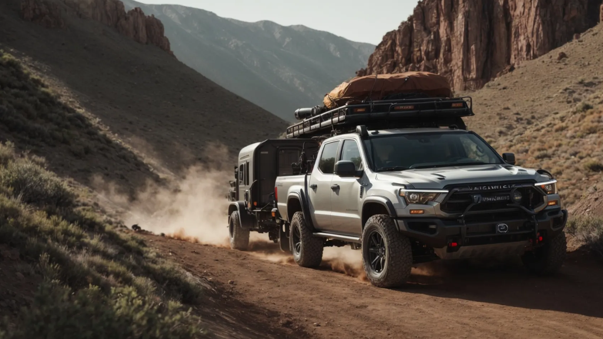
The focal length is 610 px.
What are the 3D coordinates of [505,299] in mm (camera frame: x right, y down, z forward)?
(2488, 1579, 7413)

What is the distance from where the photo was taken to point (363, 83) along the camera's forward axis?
1072 cm

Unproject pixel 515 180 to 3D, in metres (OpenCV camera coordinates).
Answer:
(2.72, 0.15, 7.73)

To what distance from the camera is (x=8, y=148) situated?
1416 cm

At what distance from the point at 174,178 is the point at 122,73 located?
28884 millimetres

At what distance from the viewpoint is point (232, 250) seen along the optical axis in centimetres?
1383

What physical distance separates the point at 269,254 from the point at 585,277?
291 inches

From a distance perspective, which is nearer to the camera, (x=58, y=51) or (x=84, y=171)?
(x=84, y=171)

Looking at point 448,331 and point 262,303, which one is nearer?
point 448,331

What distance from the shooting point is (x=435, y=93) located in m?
11.0

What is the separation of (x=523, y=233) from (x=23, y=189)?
23.6ft

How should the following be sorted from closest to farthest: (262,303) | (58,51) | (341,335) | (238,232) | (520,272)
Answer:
(341,335) < (262,303) < (520,272) < (238,232) < (58,51)

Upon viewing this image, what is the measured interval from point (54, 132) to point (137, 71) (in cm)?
4173

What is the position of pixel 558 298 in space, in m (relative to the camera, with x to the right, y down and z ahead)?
(3.11, 1.56, 7.37)

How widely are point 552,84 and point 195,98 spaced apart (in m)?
35.4

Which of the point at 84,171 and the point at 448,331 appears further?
the point at 84,171

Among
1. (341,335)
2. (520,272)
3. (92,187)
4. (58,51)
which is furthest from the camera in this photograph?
(58,51)

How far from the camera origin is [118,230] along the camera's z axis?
11.5 meters

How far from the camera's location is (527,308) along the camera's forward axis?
691cm

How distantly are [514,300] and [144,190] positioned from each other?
22.1 m

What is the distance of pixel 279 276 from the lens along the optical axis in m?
9.20

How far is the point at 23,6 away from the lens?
6162 cm

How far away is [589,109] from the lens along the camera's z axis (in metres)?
25.7
